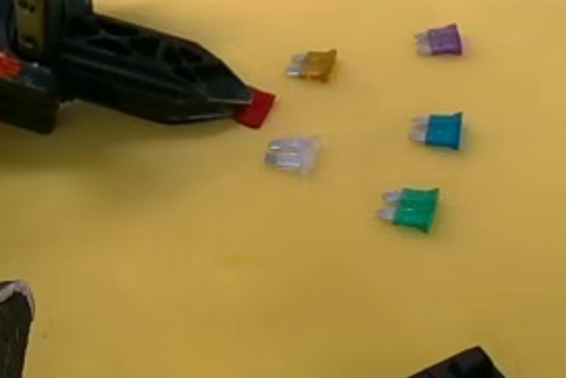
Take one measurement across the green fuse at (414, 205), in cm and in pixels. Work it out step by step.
Actual size ≈ 1.8 cm
Edge pixels: (383, 199), (434, 210)
Size in the image = √((434 - 383)² + (210 - 199)²) = 52 px
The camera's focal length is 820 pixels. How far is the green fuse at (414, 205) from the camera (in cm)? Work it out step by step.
Depth = focal length × actual size / size in the image = 820 × 1.8 / 52 = 28.4 cm
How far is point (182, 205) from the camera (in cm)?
28.7
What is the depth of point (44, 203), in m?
0.29
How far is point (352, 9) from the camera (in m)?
0.38
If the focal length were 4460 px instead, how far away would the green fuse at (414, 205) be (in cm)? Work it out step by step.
Depth = focal length × actual size / size in the image = 4460 × 1.8 / 52 = 154.4 cm
